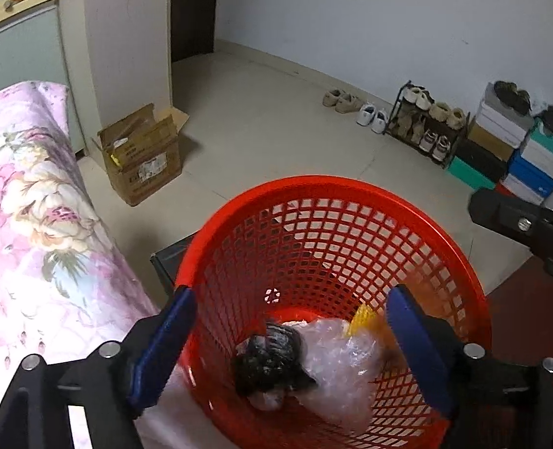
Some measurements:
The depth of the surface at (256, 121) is 56.8 inches.
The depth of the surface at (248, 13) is 69.5 inches.
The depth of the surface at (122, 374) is 2.6 inches.
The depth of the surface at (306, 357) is 8.4 inches.
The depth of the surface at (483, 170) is 50.5 inches.
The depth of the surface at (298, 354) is 8.5 inches.
